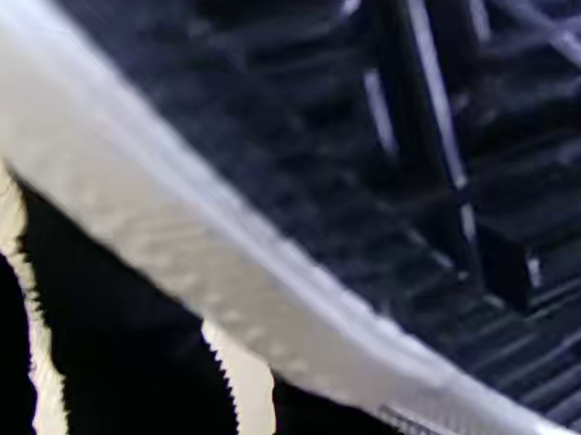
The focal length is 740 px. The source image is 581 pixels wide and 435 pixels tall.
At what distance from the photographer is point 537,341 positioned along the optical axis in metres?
0.060

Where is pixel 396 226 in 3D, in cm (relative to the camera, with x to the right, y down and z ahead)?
(0.8, 0.1, 5.5)

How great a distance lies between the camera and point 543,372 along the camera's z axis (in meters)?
0.059

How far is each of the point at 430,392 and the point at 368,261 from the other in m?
0.012

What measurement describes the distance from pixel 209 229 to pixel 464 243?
2.1 cm

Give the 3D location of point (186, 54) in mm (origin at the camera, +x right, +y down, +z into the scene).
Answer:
(-6, -10, 47)

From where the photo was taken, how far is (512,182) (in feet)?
0.199

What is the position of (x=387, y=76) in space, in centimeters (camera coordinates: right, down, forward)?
(0.8, -1.1, 5.6)

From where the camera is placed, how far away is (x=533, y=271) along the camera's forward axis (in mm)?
61

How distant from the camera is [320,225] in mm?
50

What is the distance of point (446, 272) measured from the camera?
0.056m

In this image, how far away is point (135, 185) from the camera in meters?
0.047

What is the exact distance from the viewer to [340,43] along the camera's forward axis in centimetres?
5.4

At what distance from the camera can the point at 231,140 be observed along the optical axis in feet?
0.156
